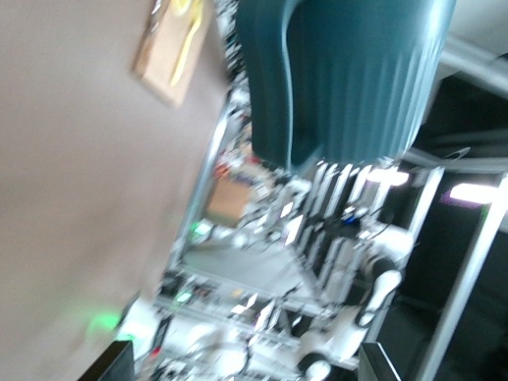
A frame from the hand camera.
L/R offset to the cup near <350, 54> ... Right 4 cm.
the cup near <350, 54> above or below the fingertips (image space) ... Above.
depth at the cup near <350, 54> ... 14 cm.
